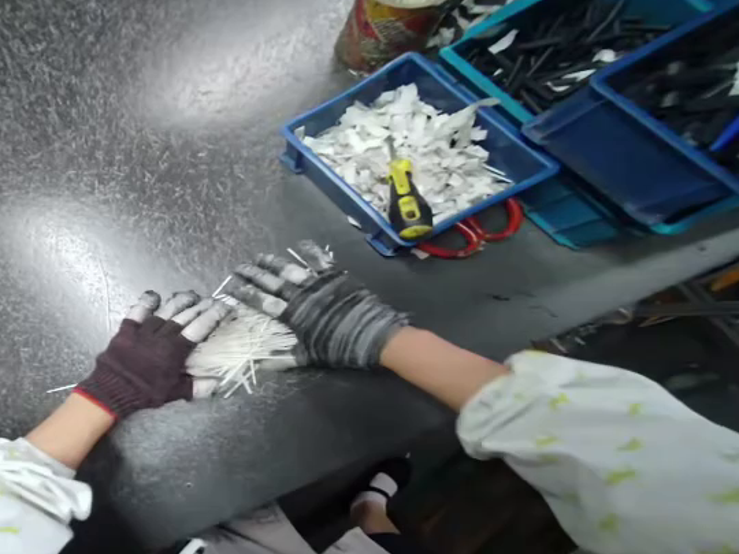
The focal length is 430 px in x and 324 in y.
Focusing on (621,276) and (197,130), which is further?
(621,276)

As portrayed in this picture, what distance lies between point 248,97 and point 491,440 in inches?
19.39

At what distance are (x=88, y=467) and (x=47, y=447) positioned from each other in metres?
0.123

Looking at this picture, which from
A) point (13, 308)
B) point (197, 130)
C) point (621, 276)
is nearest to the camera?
point (13, 308)

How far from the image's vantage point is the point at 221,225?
1.528 ft

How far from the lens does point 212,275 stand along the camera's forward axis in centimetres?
44.5

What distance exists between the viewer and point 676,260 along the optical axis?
2.072 ft

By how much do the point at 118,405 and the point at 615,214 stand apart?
18.93 inches

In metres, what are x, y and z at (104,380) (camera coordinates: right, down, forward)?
(-0.218, 0.120, 0.325)

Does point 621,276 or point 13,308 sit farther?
point 621,276

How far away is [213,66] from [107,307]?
0.385 m

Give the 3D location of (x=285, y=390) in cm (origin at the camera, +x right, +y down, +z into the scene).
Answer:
(-7.6, 15.1, 44.3)

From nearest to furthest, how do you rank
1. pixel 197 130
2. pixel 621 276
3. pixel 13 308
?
1. pixel 13 308
2. pixel 197 130
3. pixel 621 276

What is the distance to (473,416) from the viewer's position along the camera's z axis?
34.7cm

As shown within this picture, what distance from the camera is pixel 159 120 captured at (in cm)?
47.1

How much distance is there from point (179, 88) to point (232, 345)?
0.391 metres

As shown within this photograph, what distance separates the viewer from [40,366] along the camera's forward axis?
1.180ft

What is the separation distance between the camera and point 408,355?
40.2cm

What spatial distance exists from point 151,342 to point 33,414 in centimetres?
17.9

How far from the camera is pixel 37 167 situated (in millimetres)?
411

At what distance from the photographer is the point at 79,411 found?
30.2 centimetres

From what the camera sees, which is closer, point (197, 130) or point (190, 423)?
point (190, 423)

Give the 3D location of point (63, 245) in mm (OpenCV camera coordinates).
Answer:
(-316, -55, 403)
